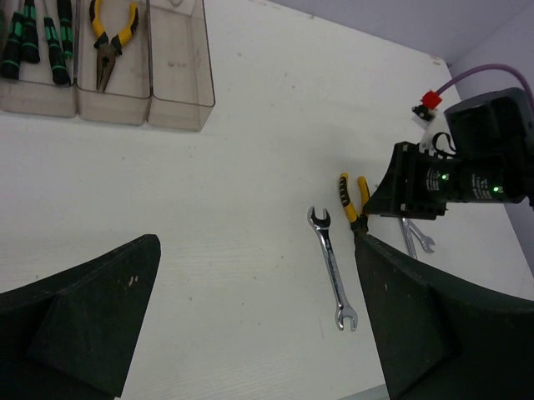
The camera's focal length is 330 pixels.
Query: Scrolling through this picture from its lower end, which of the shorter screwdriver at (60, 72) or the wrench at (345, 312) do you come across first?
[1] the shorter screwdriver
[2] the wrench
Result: [2] the wrench
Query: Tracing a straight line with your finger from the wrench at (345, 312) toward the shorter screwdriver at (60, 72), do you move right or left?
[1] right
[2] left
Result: [2] left
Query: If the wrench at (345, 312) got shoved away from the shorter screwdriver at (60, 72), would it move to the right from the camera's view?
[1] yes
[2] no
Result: [1] yes
